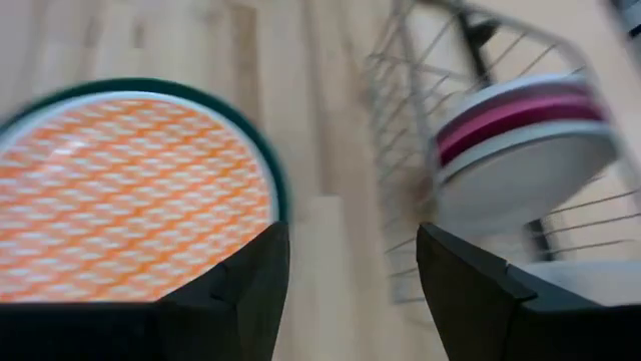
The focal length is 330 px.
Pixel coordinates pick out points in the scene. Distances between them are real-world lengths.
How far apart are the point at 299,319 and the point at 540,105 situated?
308 mm

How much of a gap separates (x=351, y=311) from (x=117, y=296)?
0.712 ft

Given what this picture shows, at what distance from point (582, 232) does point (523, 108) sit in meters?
0.385

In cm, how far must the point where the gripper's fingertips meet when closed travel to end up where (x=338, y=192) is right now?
28.7

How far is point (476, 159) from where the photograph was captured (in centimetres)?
31.9

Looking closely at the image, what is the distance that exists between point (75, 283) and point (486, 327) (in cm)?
29.0

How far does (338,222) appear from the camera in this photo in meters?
0.380

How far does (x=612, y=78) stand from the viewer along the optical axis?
0.868m

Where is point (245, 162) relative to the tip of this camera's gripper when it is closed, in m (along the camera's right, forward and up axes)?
(-0.090, 0.216, 0.038)

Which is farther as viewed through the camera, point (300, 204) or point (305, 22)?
point (305, 22)

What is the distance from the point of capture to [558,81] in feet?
1.017

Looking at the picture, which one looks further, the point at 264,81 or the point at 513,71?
the point at 513,71

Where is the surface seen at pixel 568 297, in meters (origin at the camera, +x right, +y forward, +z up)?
(0.046, 0.061, -0.022)

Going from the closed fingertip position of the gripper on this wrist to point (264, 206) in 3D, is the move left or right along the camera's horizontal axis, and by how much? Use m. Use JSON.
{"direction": "left", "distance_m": 0.068}

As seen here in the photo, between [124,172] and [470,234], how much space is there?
414mm

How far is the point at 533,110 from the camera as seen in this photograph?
30.2 cm

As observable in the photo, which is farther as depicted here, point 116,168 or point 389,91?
point 389,91

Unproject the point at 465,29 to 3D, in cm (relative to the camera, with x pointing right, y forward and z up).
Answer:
(27.5, 63.0, 29.8)

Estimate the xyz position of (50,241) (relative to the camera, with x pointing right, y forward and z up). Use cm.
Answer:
(-21.3, 24.9, -4.6)

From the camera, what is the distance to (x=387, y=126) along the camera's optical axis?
1.533ft

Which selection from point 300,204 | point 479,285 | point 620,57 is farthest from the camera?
point 620,57

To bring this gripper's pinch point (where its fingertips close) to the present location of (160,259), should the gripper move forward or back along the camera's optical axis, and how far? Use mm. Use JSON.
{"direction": "forward", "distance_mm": 164}

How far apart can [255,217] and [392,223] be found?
0.180m

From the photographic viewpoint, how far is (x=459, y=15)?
656mm

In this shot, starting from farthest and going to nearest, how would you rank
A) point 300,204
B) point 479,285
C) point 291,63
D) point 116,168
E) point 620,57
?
point 620,57
point 291,63
point 300,204
point 116,168
point 479,285

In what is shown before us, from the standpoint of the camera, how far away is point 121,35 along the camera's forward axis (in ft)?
1.195

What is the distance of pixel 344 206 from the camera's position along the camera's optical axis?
39.1 cm
